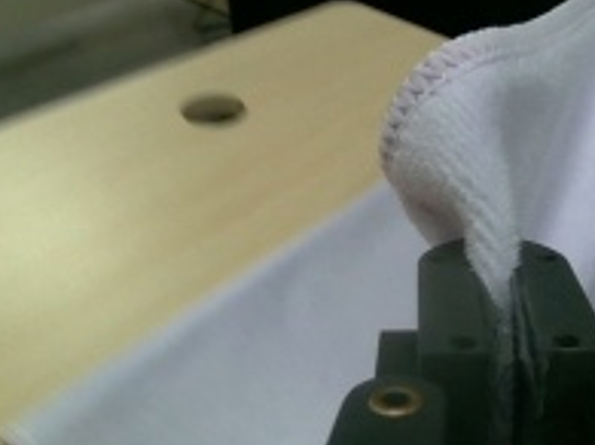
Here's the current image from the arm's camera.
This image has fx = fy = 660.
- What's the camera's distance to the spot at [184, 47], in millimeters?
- 2080 mm
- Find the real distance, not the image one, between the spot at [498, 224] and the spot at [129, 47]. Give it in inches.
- 82 in
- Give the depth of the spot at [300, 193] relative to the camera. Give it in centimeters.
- 46 cm
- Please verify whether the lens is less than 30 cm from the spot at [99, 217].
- no
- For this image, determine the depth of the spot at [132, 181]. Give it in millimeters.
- 474 mm
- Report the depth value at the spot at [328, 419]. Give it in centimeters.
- 32 cm
